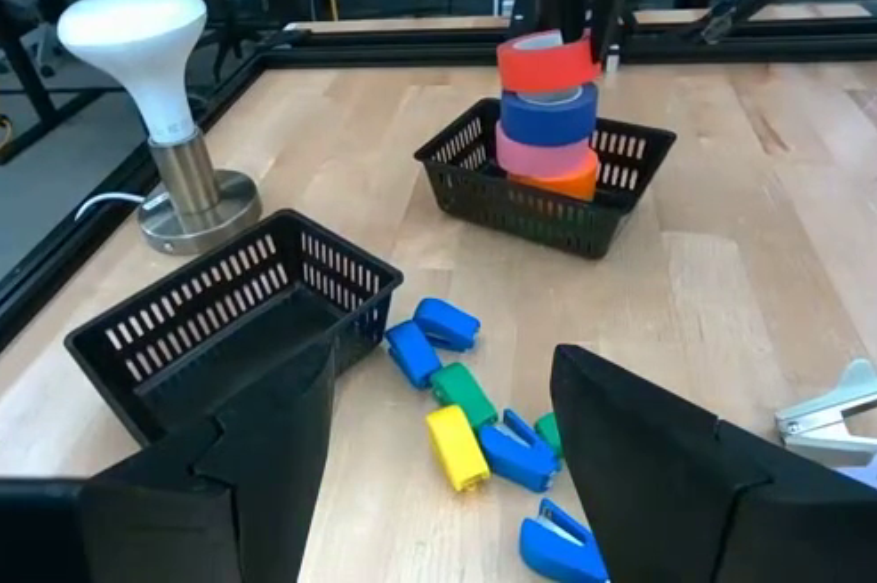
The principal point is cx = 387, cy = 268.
With axes x right, y down, z forward, give the vector in centimetres that goes from the camera to the tape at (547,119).
(10.1, -9.5, 36.3)
What is the position of the lamp in centimetres, measured from the camera along the axes x right, y down, z forward?
(-16.2, -15.2, 36.1)
